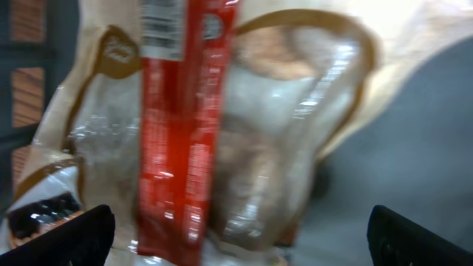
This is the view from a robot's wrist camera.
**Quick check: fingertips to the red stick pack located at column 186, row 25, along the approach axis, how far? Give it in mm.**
11 mm

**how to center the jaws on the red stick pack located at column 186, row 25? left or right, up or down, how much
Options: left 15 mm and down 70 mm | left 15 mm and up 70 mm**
left 15 mm and up 70 mm

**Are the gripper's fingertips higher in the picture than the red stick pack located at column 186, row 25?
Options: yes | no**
no

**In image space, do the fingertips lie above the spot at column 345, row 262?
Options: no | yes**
yes

